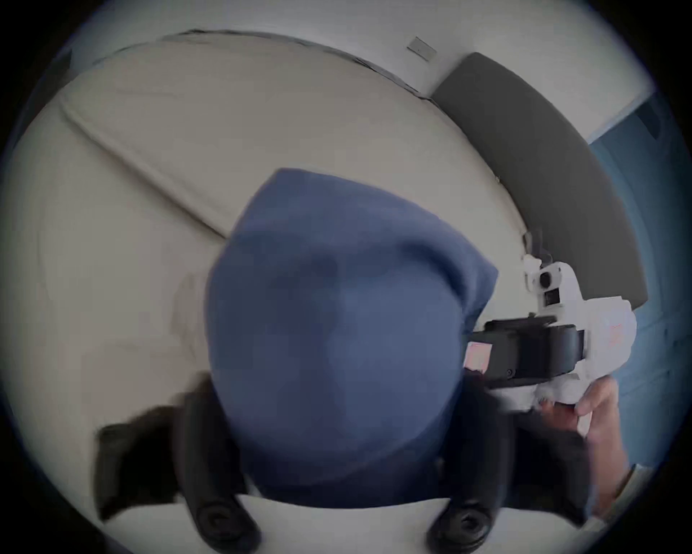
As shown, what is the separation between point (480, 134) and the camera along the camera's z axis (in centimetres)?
70.5

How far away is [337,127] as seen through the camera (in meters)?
0.211

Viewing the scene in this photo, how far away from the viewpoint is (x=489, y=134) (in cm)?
66.3

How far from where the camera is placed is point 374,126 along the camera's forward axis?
0.841 feet

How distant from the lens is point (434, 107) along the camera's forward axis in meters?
0.624
